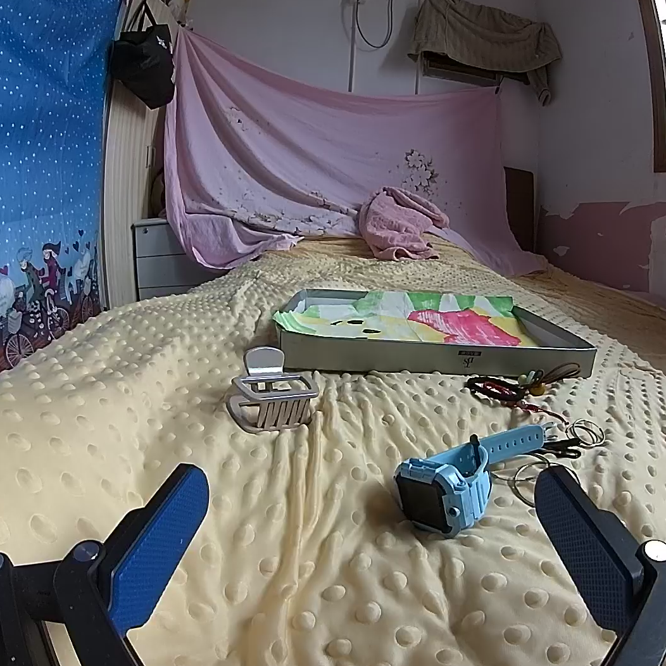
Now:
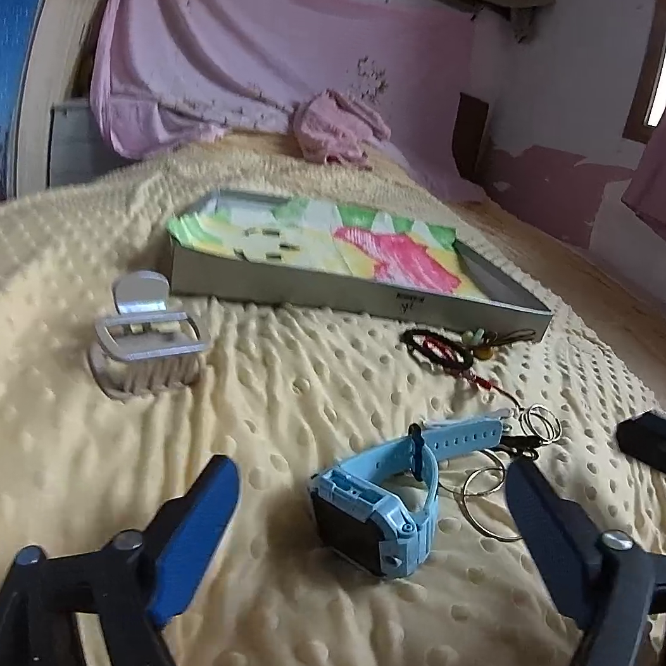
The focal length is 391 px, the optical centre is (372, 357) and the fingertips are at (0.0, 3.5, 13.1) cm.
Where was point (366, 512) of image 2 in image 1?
[431, 476]
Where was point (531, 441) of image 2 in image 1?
[573, 442]
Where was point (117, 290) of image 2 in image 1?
[246, 358]
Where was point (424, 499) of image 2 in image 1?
[477, 470]
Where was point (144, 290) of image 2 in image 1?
[266, 359]
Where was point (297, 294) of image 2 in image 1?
[381, 362]
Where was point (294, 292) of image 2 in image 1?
[378, 361]
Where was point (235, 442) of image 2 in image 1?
[341, 453]
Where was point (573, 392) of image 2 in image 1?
[617, 408]
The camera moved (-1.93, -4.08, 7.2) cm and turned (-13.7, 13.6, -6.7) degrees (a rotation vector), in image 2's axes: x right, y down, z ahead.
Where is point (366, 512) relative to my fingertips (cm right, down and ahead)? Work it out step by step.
Same point in image 1: (431, 476)
Lens distortion: small
Without the rotation = (431, 476) rotated by (13.7, -13.6, 6.7) degrees = (329, 379)
Parallax in y = 379 − 512 = -133 px
Pixels from centre = 379 − 357 = 22 px
Depth = (focal length × move down − pixels from centre × move ahead) / parallax = (391 × (-4.08) − 22 × 7.2) / (-133) = (-1595.28 − 158.4) / (-133) = -1753.68 / (-133) = 13.2 cm
Right of the camera ≈ -0.2 cm
Down from the camera ≈ 5.6 cm
Offset = (right, down, depth) − fingertips = (-0.2, 5.6, 13.2) − (0.0, 3.5, 13.1) = (-0.2, 2.1, 0.1) cm
Is that point where the fingertips would close? no
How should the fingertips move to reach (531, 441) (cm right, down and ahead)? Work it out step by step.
Same point in image 1: (573, 442)
Lens distortion: too large to triangulate
Depth ≈ 21.9 cm
Right of the camera ≈ 9.6 cm
Down from the camera ≈ 5.1 cm
Offset = (right, down, depth) − fingertips = (9.6, 5.1, 21.9) − (0.0, 3.5, 13.1) = (9.6, 1.6, 8.8) cm
Is that point where the fingertips would close? no
